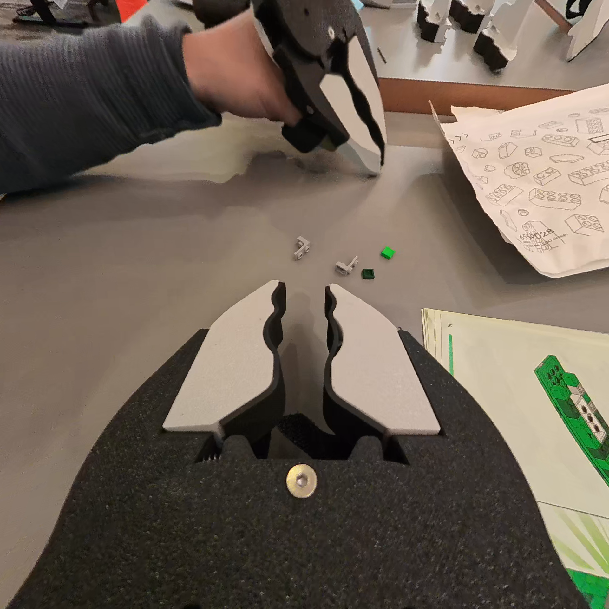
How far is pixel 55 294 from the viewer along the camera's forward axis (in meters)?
0.179

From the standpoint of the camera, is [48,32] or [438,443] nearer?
[438,443]

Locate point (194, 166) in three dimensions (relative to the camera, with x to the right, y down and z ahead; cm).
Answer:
(-10.6, -13.4, 24.7)

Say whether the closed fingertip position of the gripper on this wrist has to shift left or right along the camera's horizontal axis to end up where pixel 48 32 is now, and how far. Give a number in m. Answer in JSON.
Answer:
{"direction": "left", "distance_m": 1.988}

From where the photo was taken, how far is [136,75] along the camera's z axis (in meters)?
0.168

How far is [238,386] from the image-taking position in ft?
0.238

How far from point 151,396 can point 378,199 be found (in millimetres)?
226

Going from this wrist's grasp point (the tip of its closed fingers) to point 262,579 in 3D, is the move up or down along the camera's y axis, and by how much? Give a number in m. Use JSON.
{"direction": "down", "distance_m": 0.051}

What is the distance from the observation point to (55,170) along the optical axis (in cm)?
20.7

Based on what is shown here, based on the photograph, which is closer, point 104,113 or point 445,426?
point 445,426

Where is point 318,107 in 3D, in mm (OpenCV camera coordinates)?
(10, -134, 174)

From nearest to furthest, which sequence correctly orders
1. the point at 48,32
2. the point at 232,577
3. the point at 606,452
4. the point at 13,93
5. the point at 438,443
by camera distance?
the point at 232,577
the point at 438,443
the point at 606,452
the point at 13,93
the point at 48,32

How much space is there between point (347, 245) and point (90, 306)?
19.0 centimetres

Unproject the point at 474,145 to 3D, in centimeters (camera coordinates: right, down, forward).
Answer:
(14.8, -13.8, 22.2)

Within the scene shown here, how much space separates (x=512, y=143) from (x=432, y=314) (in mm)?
168

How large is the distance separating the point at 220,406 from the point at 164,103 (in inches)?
8.62

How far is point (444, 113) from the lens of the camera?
29.2 centimetres

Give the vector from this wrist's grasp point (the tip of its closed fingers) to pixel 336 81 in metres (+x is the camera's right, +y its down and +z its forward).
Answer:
(0.022, -0.150, 0.040)

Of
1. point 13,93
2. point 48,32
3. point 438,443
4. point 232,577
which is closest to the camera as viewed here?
point 232,577

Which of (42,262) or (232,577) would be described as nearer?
(232,577)

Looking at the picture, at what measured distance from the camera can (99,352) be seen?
0.528 feet

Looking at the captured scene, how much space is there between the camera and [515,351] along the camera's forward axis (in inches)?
6.45

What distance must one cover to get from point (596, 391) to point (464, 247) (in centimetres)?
12.0

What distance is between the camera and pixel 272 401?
70 millimetres

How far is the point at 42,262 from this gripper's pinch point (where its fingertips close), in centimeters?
20.4

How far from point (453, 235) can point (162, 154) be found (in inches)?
11.10

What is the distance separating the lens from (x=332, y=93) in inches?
7.14
